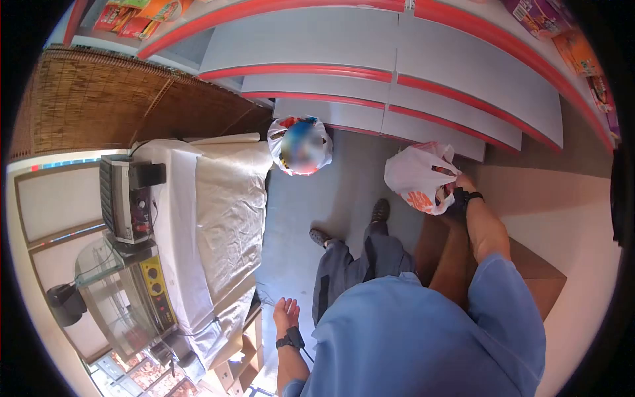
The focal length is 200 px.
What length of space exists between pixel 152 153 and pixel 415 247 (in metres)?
1.552

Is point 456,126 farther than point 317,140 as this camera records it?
No

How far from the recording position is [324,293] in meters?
0.603

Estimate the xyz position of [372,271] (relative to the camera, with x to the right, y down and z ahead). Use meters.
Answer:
(0.149, 0.205, 0.503)

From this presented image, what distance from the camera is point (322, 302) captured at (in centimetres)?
55.8

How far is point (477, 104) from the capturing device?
515 mm

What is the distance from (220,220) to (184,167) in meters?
0.398

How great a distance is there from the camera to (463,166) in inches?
43.39

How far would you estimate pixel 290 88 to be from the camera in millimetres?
846

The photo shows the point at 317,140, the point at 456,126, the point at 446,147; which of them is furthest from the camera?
the point at 317,140

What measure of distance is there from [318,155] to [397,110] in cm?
53.2

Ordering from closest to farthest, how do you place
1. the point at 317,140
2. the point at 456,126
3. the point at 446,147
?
1. the point at 456,126
2. the point at 446,147
3. the point at 317,140

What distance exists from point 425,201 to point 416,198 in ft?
0.151

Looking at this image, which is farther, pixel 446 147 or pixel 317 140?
pixel 317 140

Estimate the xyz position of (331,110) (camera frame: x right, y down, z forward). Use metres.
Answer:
(0.085, -0.497, 1.127)

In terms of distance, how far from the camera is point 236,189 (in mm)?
1043

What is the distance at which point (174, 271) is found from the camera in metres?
0.688

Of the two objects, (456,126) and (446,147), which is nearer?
(456,126)

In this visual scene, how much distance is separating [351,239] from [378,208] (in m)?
0.278

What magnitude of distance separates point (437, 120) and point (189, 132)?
1.333 m

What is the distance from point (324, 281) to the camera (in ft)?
2.200

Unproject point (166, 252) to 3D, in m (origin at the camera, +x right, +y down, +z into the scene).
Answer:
(-0.643, 0.245, 0.670)

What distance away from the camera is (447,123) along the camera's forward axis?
68.0 centimetres
